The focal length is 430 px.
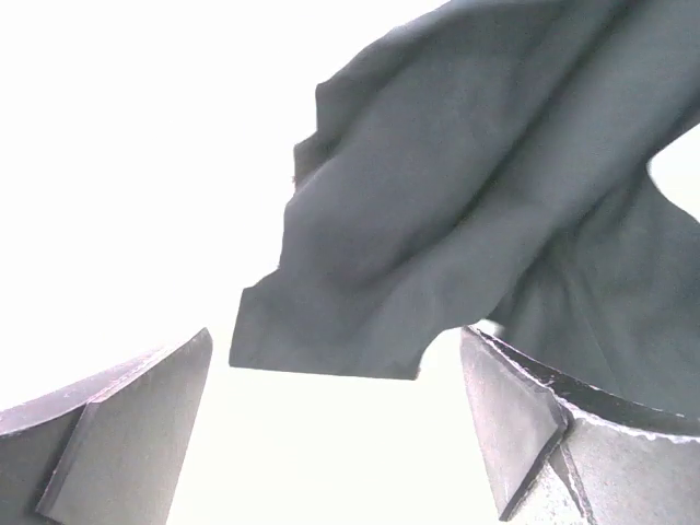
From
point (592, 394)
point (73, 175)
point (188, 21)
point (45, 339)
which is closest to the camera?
point (592, 394)

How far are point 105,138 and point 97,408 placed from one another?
271 mm

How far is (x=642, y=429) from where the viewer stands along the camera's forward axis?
0.213 feet

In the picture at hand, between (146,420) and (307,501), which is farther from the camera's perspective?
(307,501)

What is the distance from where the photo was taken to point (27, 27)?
293 mm

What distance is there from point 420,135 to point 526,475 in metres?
0.226

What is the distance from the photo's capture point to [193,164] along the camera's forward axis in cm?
30.5

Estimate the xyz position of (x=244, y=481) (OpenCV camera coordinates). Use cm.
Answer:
(-7.4, 14.1, 27.7)

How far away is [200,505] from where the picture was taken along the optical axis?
10.57 inches

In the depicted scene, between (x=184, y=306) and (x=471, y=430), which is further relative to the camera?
(x=471, y=430)

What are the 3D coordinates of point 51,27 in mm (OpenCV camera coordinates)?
(-214, -167, 296)

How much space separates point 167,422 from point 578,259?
28.8cm

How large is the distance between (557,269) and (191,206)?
0.869ft

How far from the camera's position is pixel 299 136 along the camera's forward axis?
0.329 m

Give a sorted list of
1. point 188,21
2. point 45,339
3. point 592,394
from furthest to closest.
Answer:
point 188,21, point 45,339, point 592,394

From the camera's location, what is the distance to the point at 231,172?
311 millimetres

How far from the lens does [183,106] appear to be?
310mm

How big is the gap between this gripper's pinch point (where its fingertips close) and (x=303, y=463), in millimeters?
181

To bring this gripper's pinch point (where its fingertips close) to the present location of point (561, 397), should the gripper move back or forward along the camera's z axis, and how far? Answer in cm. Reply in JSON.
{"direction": "back", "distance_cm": 6.3}

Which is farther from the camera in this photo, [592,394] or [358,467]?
[358,467]

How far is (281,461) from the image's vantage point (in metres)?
0.285

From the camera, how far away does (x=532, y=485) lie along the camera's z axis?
3.53 inches

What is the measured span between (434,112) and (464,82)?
2.7 cm

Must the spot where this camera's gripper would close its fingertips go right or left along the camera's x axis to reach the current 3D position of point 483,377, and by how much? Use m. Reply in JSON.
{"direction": "right", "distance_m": 0.045}

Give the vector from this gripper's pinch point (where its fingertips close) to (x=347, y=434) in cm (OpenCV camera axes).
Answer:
(0.1, 9.4, 15.1)

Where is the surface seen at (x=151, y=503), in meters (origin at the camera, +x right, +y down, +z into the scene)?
(-0.051, 0.059, 0.104)

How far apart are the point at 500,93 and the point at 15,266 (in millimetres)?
329
